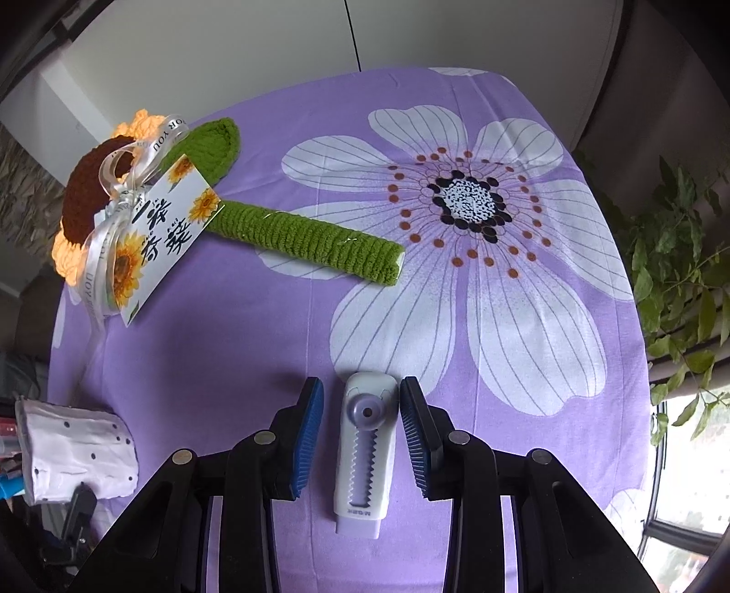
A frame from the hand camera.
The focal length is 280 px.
Query: Do you think the surface at (x=261, y=470) or the surface at (x=392, y=523) is closer to the camera?
Result: The nearer one is the surface at (x=261, y=470).
Query: Tell me the distance from the viewpoint to the surface at (x=187, y=414). Report lengths in mm. A rough figure will do.
Result: Looks like 138 millimeters.
Query: Is the surface at (x=293, y=370) at less than 290 millimeters from the camera? Return a boolean.
Result: true
Query: distance camera the surface at (x=581, y=162)
Report lengths in mm. A rough figure will do.
Result: About 334 millimeters from the camera.
Query: Need depth of the surface at (x=550, y=431) from the camera. Report lengths in mm. A rough figure will do.
Result: About 108 millimeters.
Query: Camera-to-surface at (x=328, y=395) range in mm? A rough figure will do.
Result: Its depth is about 132 millimeters.
Query: Based on this photo, what's the distance between the surface at (x=328, y=395) and the surface at (x=293, y=370) in mm? A rough figure will do.
Result: About 22 millimeters.
